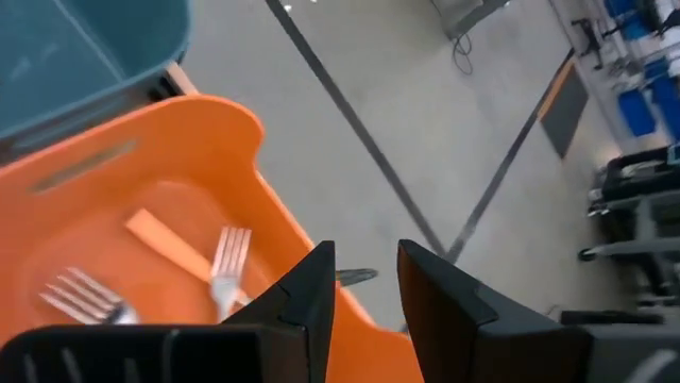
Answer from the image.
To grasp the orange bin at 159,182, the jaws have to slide left.
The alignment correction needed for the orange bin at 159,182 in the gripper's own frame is 0.156 meters left and 0.034 meters down.
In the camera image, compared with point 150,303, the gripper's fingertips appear higher.
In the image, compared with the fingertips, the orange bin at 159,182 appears higher.
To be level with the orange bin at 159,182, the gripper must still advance 0.169 meters.
